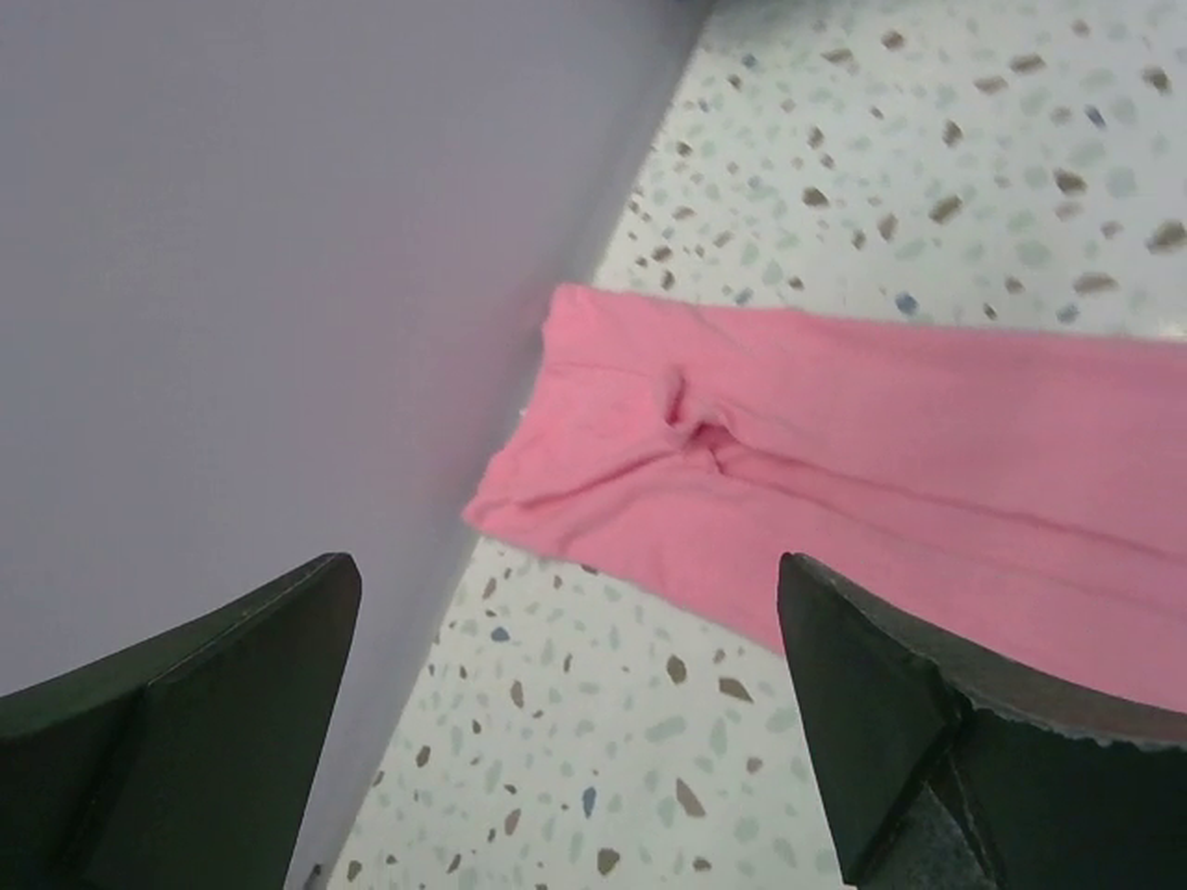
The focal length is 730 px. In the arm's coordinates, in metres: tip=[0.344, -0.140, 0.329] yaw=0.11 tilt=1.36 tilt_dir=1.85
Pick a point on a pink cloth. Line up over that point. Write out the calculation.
Pink cloth: pixel (987, 477)
Going straight down, the gripper lands at: (965, 710)
Gap right in the image ≈ 0.038 m
Gap up in the image ≈ 0.123 m
Image right, in the arm's axes = (cos(yaw), sin(yaw)) = (cos(0.11), sin(0.11)) = (0.994, 0.110)
Image up, in the arm's axes = (-sin(yaw), cos(yaw)) = (-0.110, 0.994)
Move = gap right × image right + gap up × image up = 0.038 × (0.994, 0.110) + 0.123 × (-0.110, 0.994) = (0.024, 0.126) m
New position = tip + move = (0.344, -0.140) + (0.024, 0.126) = (0.368, -0.014) m
Length of the move = √(0.024² + 0.126²) = 0.128 m
Lined up before the move (within 0.02 m)? 0.128 ≥ 0.02, so no
